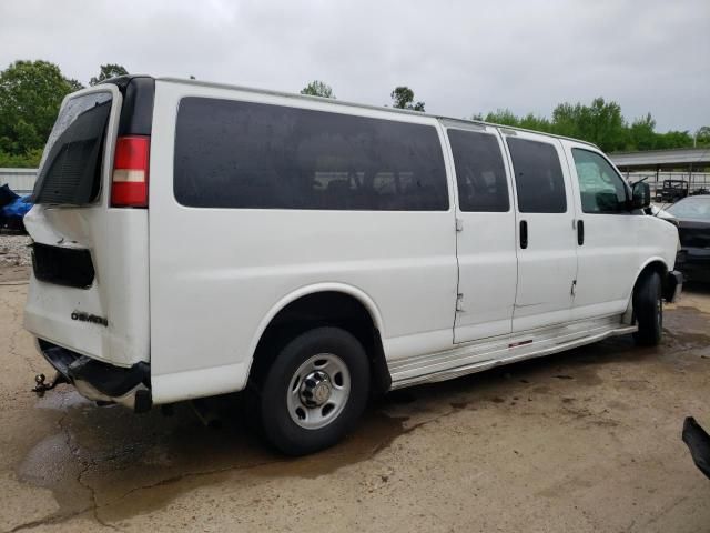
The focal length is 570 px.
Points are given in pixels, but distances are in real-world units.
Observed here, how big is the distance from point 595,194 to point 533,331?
4.84 feet

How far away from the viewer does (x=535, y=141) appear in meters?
4.88

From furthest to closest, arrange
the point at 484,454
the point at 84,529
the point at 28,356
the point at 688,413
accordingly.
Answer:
the point at 28,356, the point at 688,413, the point at 484,454, the point at 84,529

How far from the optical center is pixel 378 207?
144 inches

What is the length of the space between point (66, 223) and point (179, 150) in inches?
32.5

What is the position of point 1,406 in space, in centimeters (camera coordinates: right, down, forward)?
(-263, 105, 427)

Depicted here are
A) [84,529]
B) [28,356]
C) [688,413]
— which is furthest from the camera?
[28,356]

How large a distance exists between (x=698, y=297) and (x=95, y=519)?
944 cm

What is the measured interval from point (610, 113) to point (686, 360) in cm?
7709

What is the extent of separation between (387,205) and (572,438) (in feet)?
6.53

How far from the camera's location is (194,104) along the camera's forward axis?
299 cm

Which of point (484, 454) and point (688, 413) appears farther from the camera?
point (688, 413)

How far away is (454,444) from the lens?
147 inches

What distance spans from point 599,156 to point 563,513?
12.3 feet

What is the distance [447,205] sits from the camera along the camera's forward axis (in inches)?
158

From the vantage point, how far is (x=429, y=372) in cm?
405

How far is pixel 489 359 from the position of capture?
4.42 m

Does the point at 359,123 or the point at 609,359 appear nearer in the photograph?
the point at 359,123

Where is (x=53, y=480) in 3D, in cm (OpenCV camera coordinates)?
(-169, 120, 321)

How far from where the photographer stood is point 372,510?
2.94 m

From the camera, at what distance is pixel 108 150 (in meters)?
2.84

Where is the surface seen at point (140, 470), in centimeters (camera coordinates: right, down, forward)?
(-125, 119, 335)
